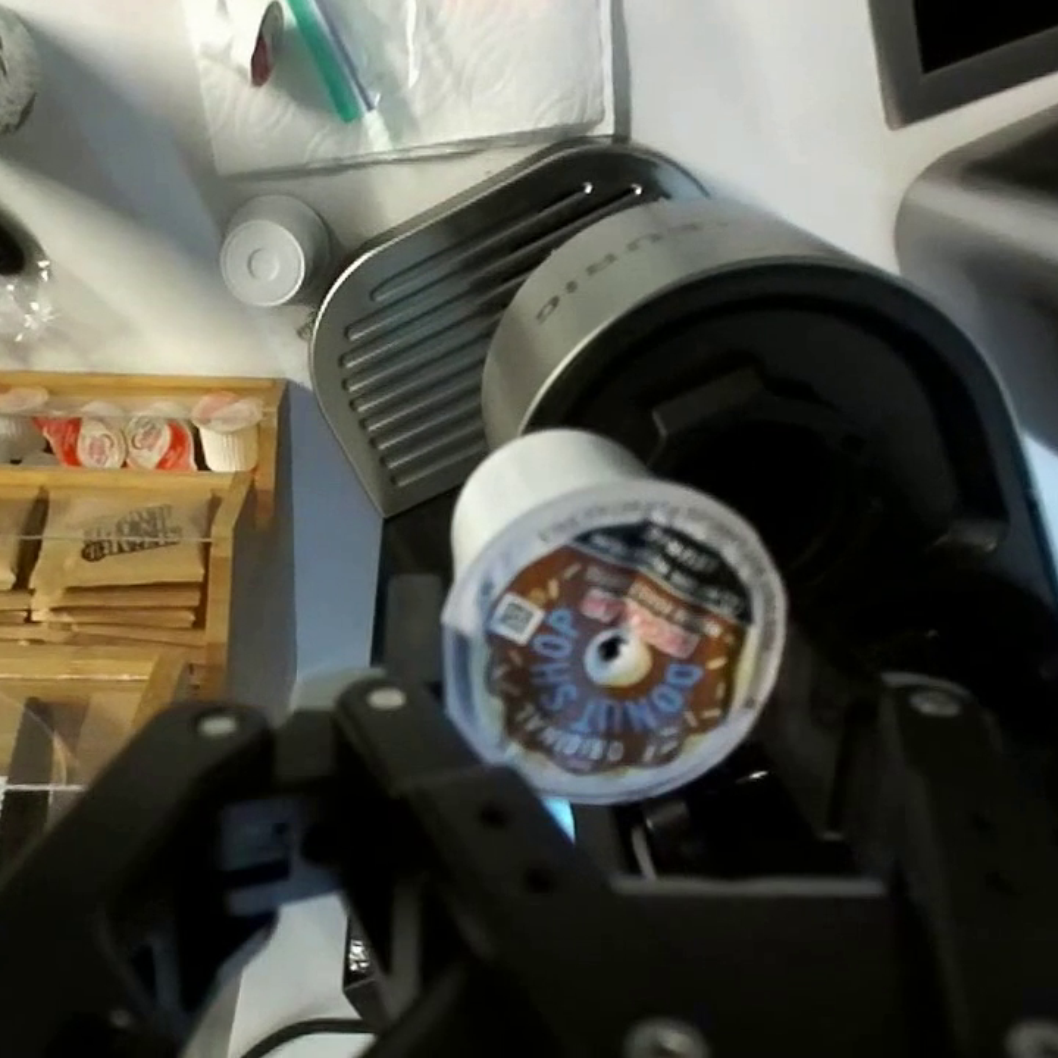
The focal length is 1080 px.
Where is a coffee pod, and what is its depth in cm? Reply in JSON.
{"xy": [613, 622], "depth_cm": 15.2}
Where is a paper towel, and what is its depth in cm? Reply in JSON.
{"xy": [488, 71], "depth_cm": 47.6}
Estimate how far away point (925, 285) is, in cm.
48.9
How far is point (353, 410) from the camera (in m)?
0.51
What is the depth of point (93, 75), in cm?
48.4
